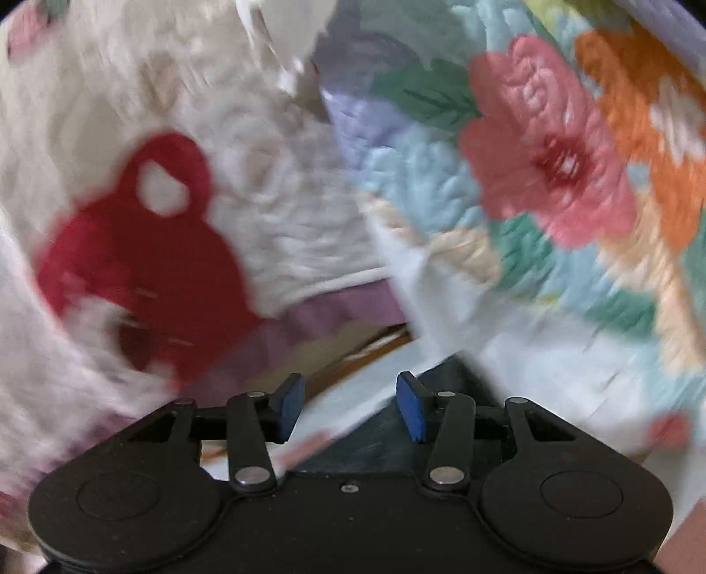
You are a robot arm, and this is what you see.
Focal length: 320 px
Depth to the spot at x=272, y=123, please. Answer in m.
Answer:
0.191 metres
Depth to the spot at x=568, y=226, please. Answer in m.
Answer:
0.193 metres
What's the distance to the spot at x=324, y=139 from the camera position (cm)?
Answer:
20.2 centimetres
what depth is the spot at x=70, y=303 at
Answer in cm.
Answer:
18.3 centimetres
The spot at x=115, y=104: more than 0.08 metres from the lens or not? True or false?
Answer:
true
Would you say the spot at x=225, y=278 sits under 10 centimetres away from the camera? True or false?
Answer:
false
